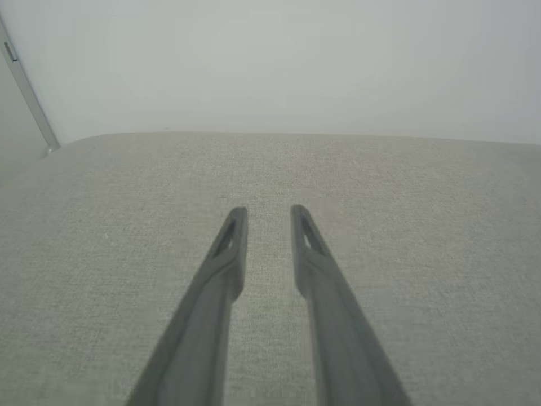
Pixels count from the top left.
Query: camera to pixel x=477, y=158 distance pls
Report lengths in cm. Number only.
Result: 37.5
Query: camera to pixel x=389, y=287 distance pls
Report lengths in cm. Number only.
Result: 21.3
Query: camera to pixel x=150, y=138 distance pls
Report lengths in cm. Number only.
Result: 44.2
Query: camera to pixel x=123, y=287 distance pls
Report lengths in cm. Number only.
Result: 21.7
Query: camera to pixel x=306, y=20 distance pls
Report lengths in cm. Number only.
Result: 49.2
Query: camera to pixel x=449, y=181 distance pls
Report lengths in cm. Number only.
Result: 32.3
